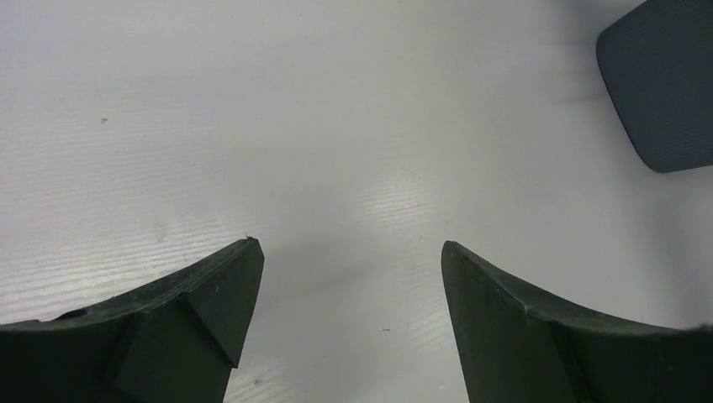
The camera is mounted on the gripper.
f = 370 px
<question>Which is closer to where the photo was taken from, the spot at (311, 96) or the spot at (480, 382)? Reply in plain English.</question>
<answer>The spot at (480, 382), by the look of it.</answer>
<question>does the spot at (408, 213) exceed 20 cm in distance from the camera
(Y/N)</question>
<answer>Y</answer>
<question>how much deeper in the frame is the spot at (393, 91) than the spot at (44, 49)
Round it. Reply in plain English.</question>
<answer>Just about 10 cm.</answer>
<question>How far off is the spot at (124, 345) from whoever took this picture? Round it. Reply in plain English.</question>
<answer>I'd estimate 7 cm.</answer>
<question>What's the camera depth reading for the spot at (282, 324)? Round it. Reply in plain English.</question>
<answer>Estimated at 23 cm.</answer>
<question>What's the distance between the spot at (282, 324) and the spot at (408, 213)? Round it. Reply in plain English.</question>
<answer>12 cm or so.</answer>
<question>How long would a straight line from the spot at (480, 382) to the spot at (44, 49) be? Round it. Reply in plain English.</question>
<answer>The distance is about 27 cm.</answer>
